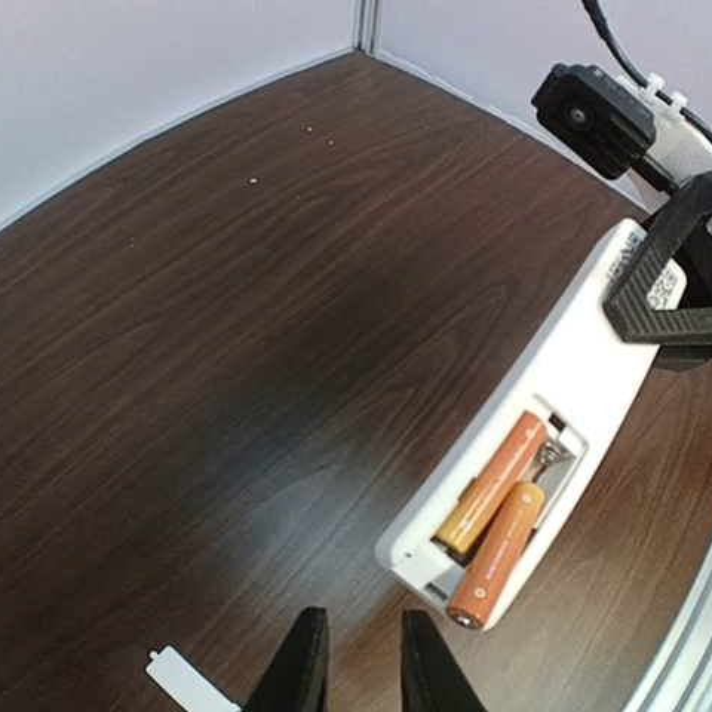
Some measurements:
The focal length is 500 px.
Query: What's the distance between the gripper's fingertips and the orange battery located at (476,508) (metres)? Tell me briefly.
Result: The orange battery located at (476,508) sits 0.043 metres from the gripper's fingertips.
